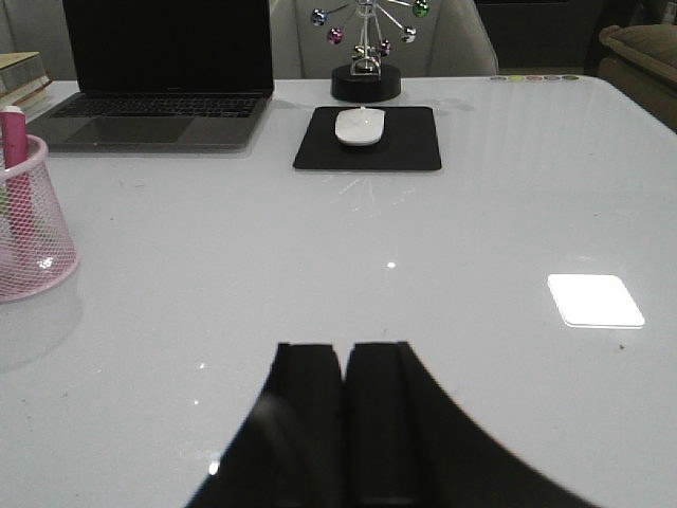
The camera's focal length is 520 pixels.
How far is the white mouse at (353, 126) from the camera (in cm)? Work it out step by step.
Actual size ≈ 5.7 cm
Edge pixels: (335, 126), (383, 126)
Apparent size = 383 - 335 = 48 px
Distance from the camera = focal length · actual size / apparent size = 520 · 5.7 / 48 = 61.8 cm
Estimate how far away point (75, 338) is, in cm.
35.6
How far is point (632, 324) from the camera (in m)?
0.354
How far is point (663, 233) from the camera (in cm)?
44.6
